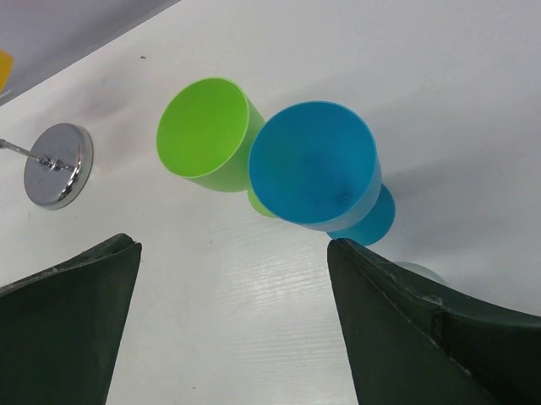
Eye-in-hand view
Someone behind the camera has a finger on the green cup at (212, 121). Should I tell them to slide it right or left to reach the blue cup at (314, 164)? Right
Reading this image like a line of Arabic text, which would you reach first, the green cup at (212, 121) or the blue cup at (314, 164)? The blue cup
